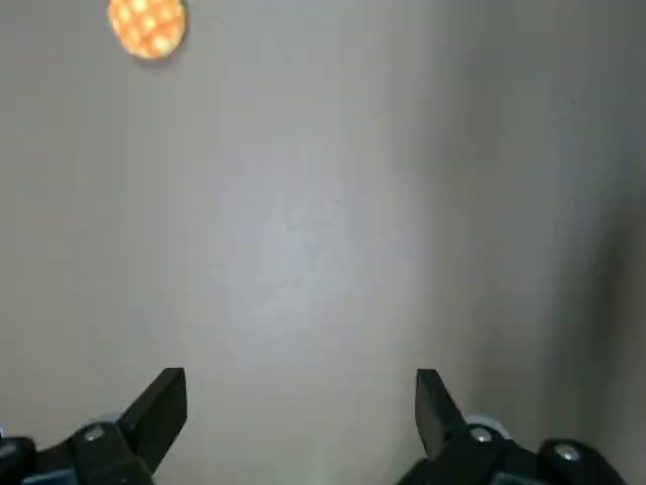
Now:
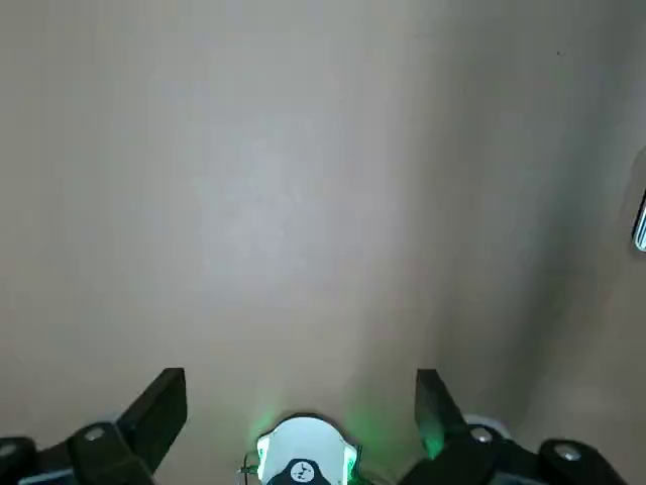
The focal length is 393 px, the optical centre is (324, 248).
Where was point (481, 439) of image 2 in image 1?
on the gripper
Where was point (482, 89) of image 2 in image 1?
[500, 147]
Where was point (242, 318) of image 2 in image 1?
[280, 400]
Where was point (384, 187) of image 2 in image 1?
[410, 255]
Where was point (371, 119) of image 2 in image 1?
[389, 190]
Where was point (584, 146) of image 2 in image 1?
[617, 190]
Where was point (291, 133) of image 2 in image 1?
[310, 213]
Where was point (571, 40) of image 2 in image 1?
[586, 89]
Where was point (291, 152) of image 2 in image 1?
[312, 230]
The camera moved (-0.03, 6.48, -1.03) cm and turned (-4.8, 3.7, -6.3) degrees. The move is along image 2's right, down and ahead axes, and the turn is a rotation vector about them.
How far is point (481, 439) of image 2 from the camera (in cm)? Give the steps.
Match in image 1: it moves with the camera, so can't triangulate
Depth ≈ 9.3 cm
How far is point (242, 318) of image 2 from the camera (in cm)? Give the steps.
Match in image 1: (280, 400)
Lens distortion: small
Without the rotation = (280, 400) rotated by (4.8, -3.7, 6.3) degrees = (241, 358)
Shift in y = 358 - 318 = 40 px
Pixels from centre = 358 - 248 = 110 px
Depth = (focal length * move down - pixels from centre * move ahead) / shift = (393 * 6.48 - 110 * (-1.03)) / 40 = (2546.64 - (-113.3)) / 40 = 2659.94 / 40 = 66.5 cm
